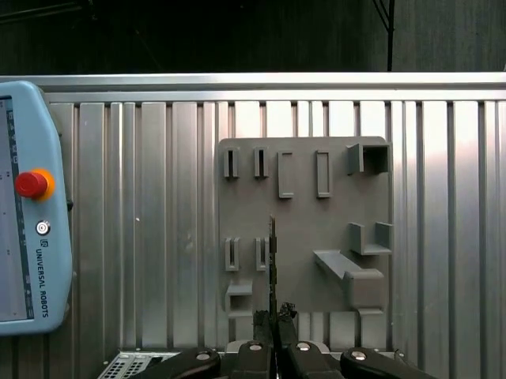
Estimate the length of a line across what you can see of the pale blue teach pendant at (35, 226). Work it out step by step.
Physical size ≈ 28.5 cm
Endpoints: (35, 85), (35, 332)
Size in pixels = 332 − 85 = 247 px
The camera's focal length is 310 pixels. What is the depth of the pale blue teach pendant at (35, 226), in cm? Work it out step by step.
Depth = focal length × physical size / size in pixels = 310 × 28.5 / 247 = 35.8 cm
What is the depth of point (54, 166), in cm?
35.3
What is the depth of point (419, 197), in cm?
39.2
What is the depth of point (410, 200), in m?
0.39
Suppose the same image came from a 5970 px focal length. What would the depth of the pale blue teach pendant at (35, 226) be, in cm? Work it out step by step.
Depth = focal length × physical size / size in pixels = 5970 × 28.5 / 247 = 688.8 cm
